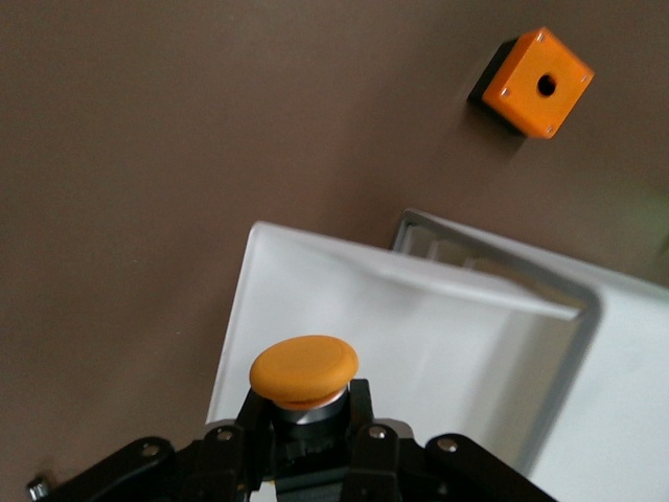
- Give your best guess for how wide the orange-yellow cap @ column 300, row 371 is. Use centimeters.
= 3.7
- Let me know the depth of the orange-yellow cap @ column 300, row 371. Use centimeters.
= 13.6
